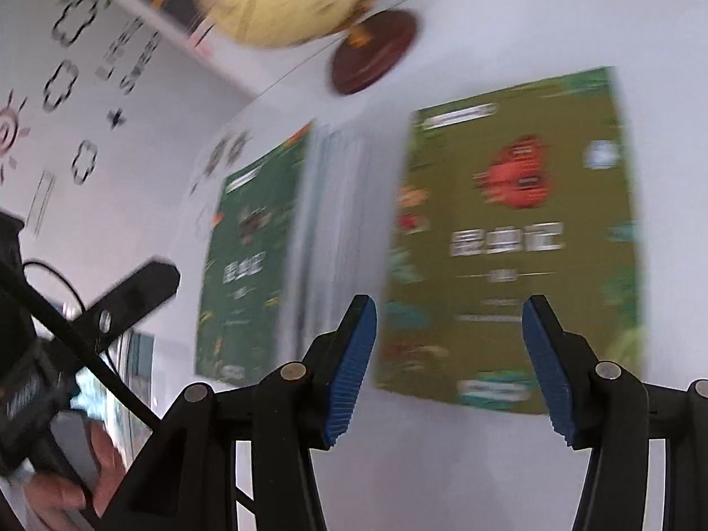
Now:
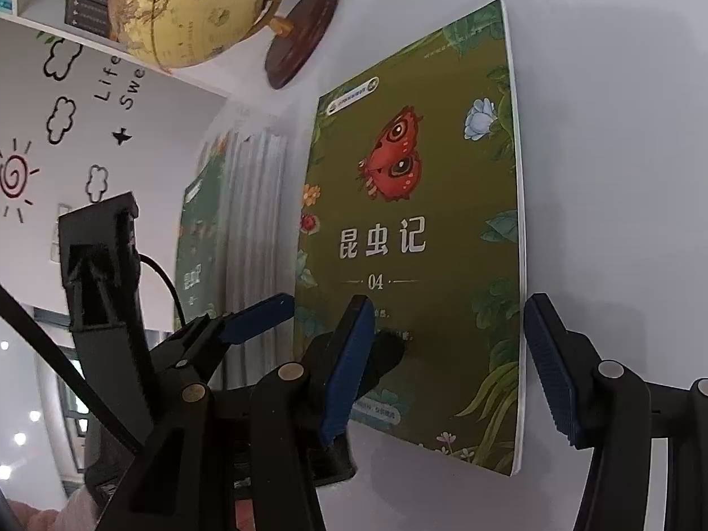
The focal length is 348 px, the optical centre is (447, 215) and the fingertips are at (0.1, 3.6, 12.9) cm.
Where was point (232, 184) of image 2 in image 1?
[314, 175]
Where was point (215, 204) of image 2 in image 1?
[289, 192]
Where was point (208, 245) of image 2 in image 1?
[274, 233]
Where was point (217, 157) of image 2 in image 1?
[289, 147]
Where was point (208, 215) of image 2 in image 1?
[277, 203]
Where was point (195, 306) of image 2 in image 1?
[251, 296]
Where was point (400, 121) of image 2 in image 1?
[525, 145]
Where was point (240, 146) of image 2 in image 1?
[324, 140]
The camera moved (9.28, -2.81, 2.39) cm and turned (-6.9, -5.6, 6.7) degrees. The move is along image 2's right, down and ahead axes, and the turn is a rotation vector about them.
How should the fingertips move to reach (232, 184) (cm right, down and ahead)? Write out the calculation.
Same point in image 1: (314, 175)
Lens distortion: too large to triangulate
Estimated depth ≈ 24.7 cm
Right of the camera ≈ -17.8 cm
Down from the camera ≈ -2.5 cm
Offset = (right, down, depth) - fingertips = (-17.8, -2.5, 24.7) - (0.1, 3.6, 12.9) = (-17.9, -6.1, 11.8) cm
Between the fingers? no
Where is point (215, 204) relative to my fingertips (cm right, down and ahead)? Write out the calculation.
Same point in image 1: (289, 192)
Lens distortion: too large to triangulate
Estimated depth ≈ 23.7 cm
Right of the camera ≈ -18.8 cm
Down from the camera ≈ -0.9 cm
Offset = (right, down, depth) - fingertips = (-18.8, -0.9, 23.7) - (0.1, 3.6, 12.9) = (-18.9, -4.5, 10.8) cm
Between the fingers? no
